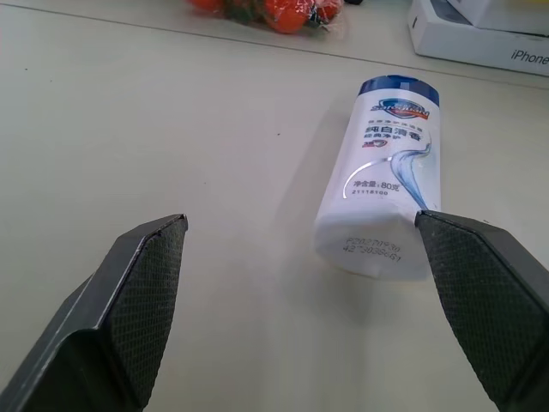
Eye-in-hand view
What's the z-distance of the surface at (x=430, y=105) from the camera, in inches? 7.4 inches
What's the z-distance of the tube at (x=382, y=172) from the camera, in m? 0.137 meters
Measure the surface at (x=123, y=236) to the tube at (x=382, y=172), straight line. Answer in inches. 4.0 inches
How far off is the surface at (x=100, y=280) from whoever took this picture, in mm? 64 millimeters
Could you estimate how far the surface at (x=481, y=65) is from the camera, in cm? 32.4 centimeters
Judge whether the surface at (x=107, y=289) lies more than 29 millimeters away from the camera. yes
